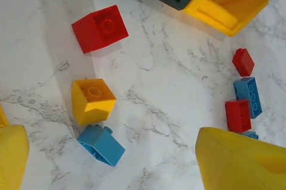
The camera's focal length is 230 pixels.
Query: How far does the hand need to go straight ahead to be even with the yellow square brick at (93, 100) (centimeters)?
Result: 9.5 centimeters.
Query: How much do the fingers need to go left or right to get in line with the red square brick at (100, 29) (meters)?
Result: Left: 0.012 meters.
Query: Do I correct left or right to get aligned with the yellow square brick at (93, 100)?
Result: Left.
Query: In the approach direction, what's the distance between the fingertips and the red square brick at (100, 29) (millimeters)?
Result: 126 millimeters.
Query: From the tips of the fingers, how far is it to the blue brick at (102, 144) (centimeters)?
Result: 11.5 centimeters.
